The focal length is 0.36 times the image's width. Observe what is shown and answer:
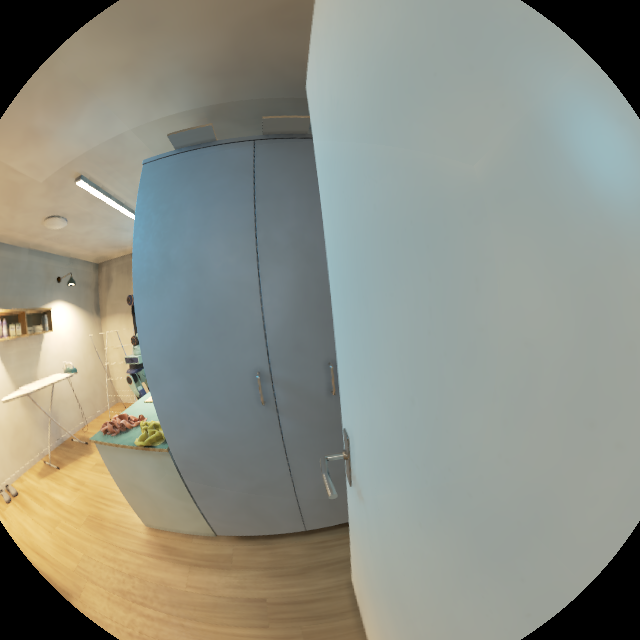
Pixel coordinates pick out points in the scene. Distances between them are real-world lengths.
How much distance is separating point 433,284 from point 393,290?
0.05m

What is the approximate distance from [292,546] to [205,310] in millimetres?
1368

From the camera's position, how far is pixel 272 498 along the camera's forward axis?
0.86 metres

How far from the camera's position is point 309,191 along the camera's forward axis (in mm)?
798

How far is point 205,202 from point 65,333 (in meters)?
3.40

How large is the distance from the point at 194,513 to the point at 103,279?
3.95 meters

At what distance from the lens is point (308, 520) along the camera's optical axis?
2.964 feet

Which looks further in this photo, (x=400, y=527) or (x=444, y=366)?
(x=400, y=527)

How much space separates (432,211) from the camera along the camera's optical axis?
9.6 centimetres

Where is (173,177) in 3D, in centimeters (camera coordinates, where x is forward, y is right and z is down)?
(68.2, -61.3, -59.6)

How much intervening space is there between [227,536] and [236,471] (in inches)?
27.54

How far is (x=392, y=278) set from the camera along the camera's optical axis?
159mm

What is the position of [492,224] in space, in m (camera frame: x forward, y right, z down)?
(0.060, 0.062, -0.034)

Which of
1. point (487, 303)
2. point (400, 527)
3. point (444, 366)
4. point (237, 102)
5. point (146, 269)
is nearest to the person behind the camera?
point (487, 303)

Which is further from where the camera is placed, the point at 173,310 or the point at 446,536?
the point at 173,310

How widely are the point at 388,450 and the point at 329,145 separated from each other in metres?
0.41

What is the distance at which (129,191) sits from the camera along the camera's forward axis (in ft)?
4.10

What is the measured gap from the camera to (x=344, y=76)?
5.86 inches

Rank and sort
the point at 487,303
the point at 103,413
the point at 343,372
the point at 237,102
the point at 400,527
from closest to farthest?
1. the point at 487,303
2. the point at 400,527
3. the point at 343,372
4. the point at 237,102
5. the point at 103,413

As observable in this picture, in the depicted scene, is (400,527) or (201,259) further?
(201,259)

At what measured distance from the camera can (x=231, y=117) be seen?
2.923ft

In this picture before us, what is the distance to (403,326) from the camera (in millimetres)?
150

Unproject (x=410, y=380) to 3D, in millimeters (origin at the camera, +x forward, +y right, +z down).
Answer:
(145, 62, 42)
